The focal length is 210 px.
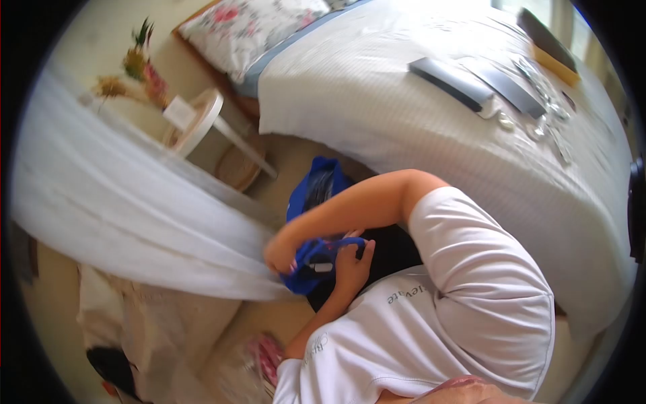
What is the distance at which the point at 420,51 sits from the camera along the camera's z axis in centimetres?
39.0

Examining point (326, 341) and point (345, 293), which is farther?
point (345, 293)

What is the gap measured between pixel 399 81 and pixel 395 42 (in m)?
0.219

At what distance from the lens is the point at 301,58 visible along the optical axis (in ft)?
1.732

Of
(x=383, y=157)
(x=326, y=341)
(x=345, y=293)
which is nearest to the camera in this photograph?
(x=326, y=341)

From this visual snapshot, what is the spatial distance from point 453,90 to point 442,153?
14.0cm

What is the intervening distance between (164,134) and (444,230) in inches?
46.92

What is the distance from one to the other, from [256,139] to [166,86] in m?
0.600

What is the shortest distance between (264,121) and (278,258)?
1.787 feet

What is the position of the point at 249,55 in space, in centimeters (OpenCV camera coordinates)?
(-32.0, -63.3, 62.6)

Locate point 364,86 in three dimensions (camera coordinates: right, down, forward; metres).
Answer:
(0.084, -0.282, 0.410)

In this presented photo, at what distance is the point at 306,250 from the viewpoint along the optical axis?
481 millimetres

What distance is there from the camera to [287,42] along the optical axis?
681 mm

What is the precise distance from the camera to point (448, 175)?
0.356 meters

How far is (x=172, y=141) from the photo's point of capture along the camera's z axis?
694mm

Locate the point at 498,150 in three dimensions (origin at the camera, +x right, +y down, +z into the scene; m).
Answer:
(0.297, -0.103, 0.258)

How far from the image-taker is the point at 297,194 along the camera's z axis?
0.621 m

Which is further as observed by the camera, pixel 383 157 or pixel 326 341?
pixel 383 157

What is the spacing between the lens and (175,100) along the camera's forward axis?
0.560m

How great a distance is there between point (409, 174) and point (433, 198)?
60 millimetres

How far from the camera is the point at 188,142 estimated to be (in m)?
0.617

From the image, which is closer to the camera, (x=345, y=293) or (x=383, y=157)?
(x=345, y=293)

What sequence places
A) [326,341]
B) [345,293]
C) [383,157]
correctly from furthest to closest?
[383,157] > [345,293] > [326,341]
